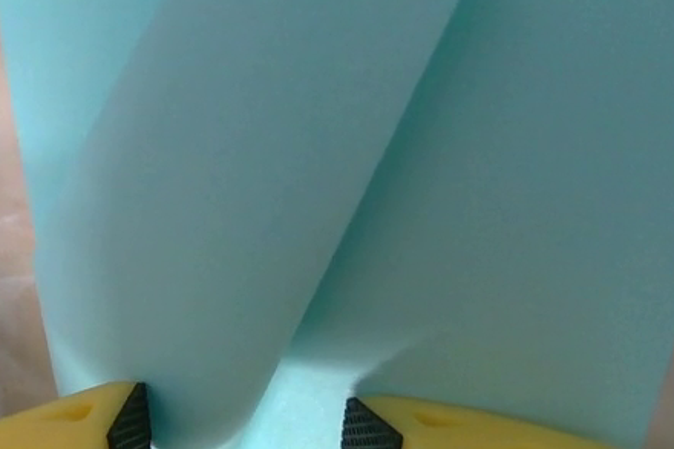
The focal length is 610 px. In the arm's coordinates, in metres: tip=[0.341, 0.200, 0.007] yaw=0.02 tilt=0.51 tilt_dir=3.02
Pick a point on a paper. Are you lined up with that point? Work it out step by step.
Paper: at (547, 176)
Going straight down, the gripper lands at: (269, 398)
Error right in the picture ≈ 0.033 m
Error up in the picture ≈ 0.043 m
Picture right, in the arm's axes = (cos(yaw), sin(yaw)) = (cos(0.02), sin(0.02)) = (1.000, 0.020)
Picture up, in the arm's axes = (-sin(yaw), cos(yaw)) = (-0.020, 1.000)
Move = error right · picture right + error up · picture up = 0.033 · (1.000, 0.020) + 0.043 · (-0.020, 1.000) = (0.032, 0.044) m
New position = tip + move = (0.341, 0.200) + (0.032, 0.044) = (0.373, 0.244) m
Length of the move = √(0.032² + 0.044²) = 0.054 m
Lined up (within 0.02 m)? 0.054 ≥ 0.02, so no
